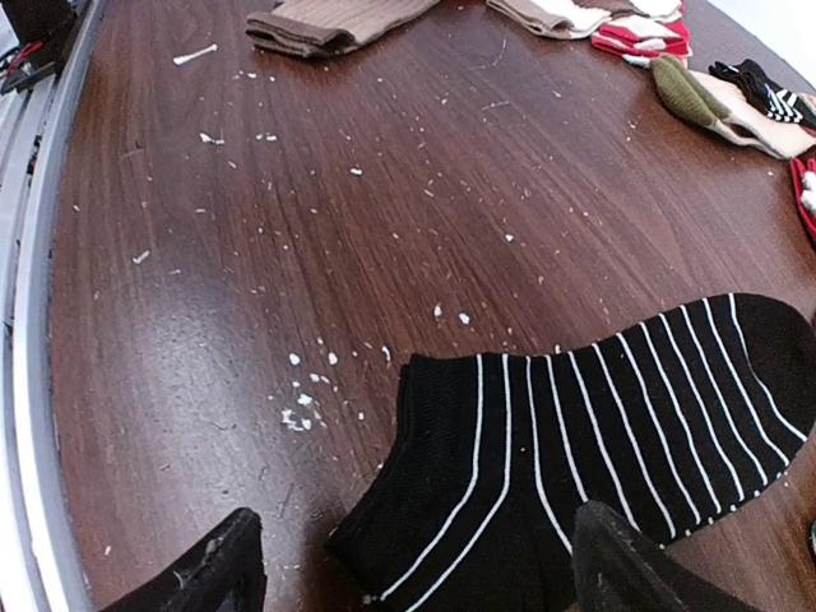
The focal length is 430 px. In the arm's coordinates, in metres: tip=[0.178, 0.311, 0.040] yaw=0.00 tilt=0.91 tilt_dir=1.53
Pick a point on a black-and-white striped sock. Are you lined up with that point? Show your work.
Black-and-white striped sock: at (587, 434)
Going straight down, the gripper lands at: (416, 533)
Offset right in the image ≈ 0.056 m
Offset up in the image ≈ 0.029 m
Image right, in the arm's axes = (cos(yaw), sin(yaw)) = (cos(0.00), sin(0.00)) = (1.000, 0.000)
Image up, in the arm's axes = (-sin(yaw), cos(yaw)) = (0.000, 1.000)
Move = offset right * image right + offset up * image up = 0.056 * (1.000, 0.000) + 0.029 * (0.000, 1.000) = (0.056, 0.029) m
New position = tip + move = (0.178, 0.311) + (0.056, 0.029) = (0.234, 0.340) m
Distance to move = sqrt(0.056^2 + 0.029^2) = 0.063 m
Lined up (within 0.02 m)? 0.063 >= 0.02, so no
